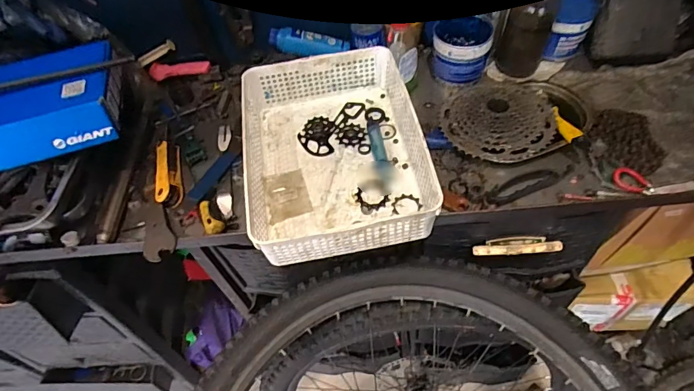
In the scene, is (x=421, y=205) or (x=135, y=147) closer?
(x=421, y=205)

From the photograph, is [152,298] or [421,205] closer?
[421,205]

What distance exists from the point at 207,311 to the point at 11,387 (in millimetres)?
624

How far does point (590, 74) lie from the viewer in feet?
2.445

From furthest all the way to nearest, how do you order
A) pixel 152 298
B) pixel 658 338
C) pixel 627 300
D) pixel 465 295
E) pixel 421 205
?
pixel 658 338 > pixel 152 298 > pixel 627 300 > pixel 465 295 > pixel 421 205

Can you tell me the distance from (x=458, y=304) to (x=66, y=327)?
29.21 inches

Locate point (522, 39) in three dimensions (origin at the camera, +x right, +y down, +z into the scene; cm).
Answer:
(29.6, -26.4, 72.1)

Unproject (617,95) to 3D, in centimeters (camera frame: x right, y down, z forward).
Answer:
(45.7, -16.9, 72.1)

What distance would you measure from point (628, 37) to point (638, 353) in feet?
2.231

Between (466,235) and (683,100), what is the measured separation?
0.426 meters

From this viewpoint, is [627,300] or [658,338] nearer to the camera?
[627,300]

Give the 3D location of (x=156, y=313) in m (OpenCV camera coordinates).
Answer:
(-0.494, 0.306, 1.104)

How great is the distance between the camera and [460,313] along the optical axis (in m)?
0.696

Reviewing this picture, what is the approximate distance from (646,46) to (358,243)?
630 millimetres

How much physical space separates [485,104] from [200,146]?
49.2 centimetres

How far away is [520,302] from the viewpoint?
645 millimetres

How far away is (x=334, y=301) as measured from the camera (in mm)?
707

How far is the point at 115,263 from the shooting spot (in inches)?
35.80

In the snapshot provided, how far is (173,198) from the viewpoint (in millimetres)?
689

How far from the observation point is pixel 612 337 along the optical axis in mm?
1240

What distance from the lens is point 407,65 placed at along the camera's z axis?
2.410 feet

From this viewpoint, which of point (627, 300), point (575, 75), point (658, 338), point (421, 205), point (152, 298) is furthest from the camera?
point (658, 338)

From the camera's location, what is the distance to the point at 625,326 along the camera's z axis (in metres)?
1.170
